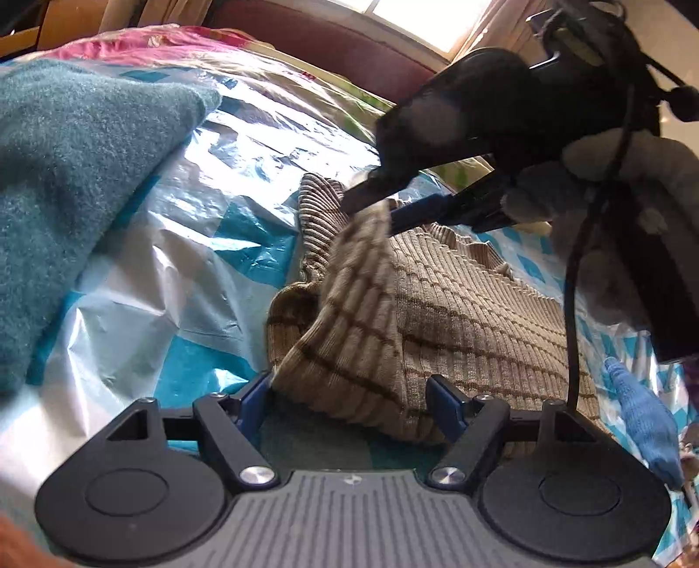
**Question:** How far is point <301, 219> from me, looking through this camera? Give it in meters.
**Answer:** 0.227 m

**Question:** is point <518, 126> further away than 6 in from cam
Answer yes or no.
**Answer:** no

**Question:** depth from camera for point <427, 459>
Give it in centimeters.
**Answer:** 15.9 cm

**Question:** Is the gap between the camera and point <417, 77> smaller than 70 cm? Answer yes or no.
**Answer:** no

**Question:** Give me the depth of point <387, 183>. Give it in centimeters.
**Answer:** 16.4 cm

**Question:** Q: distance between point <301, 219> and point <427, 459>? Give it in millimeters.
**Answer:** 178 mm

